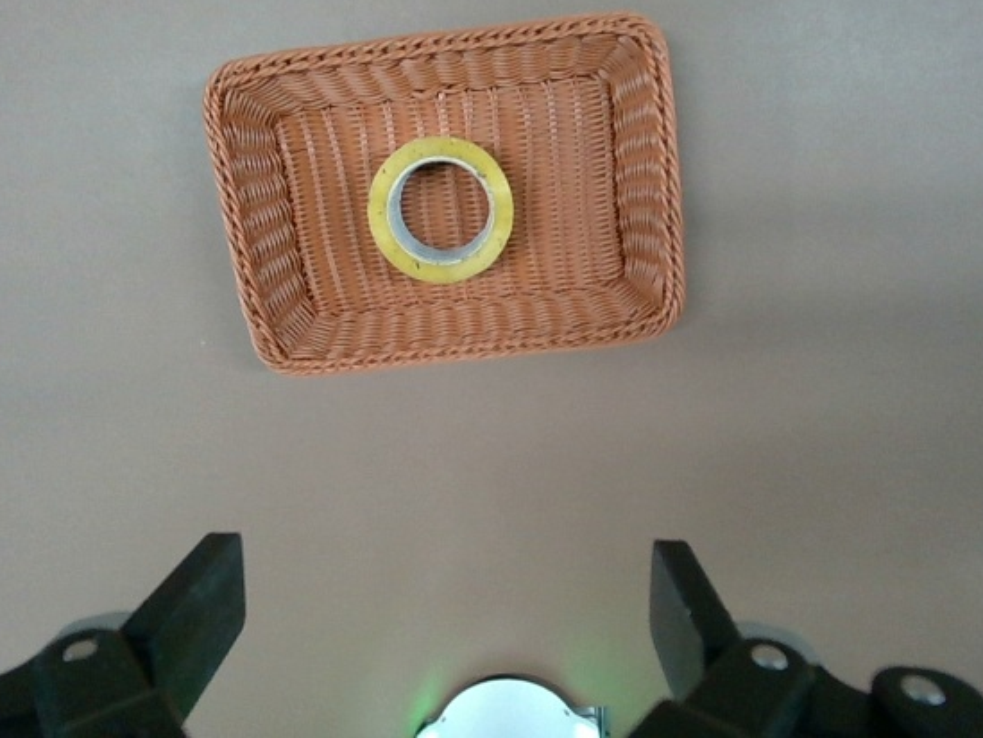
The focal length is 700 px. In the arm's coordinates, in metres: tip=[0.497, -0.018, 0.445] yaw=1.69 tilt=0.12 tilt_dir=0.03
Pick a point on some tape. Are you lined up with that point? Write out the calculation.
Tape: at (434, 264)
Going straight down, the gripper lands at: (486, 282)
Error right in the image ≈ -0.041 m
Error up in the image ≈ 0.022 m
Image right, in the arm's axes = (cos(yaw), sin(yaw)) = (cos(1.69), sin(1.69)) = (-0.119, 0.993)
Image up, in the arm's axes = (-sin(yaw), cos(yaw)) = (-0.993, -0.119)
Move = error right · image right + error up · image up = -0.041 · (-0.119, 0.993) + 0.022 · (-0.993, -0.119) = (-0.017, -0.043) m
Goal = tip + move = (0.497, -0.018) + (-0.017, -0.043) = (0.480, -0.061) m
Length of the move = √((-0.017)² + (-0.043)²) = 0.046 m
Lined up (within 0.02 m)? 0.046 ≥ 0.02, so no
